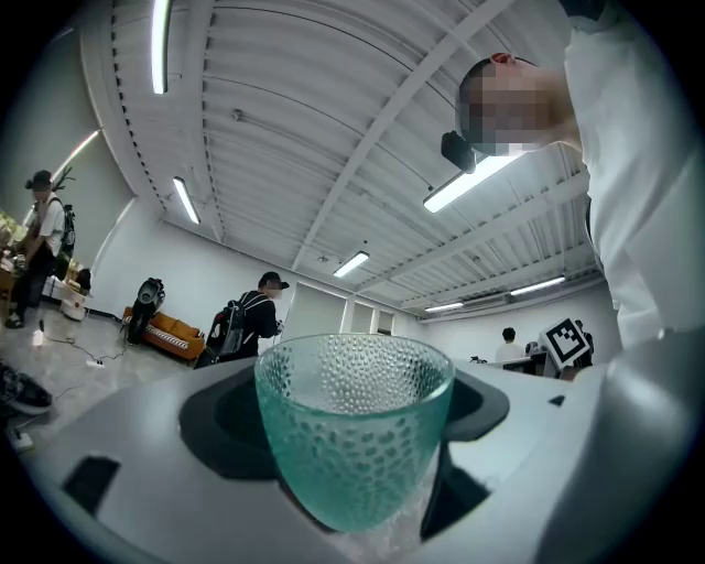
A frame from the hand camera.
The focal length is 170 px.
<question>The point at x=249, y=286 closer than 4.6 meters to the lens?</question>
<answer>Yes.</answer>
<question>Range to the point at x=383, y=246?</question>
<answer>2.85 meters.</answer>
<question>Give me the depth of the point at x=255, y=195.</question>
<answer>2.16 meters.</answer>
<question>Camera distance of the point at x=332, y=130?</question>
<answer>1.27 meters.</answer>
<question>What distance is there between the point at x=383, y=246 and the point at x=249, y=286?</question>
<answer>3.12 meters.</answer>
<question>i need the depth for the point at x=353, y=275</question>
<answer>4.19 meters.</answer>
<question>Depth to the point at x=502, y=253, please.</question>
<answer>2.31 meters.</answer>
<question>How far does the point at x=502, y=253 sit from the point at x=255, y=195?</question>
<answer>4.17 meters.</answer>
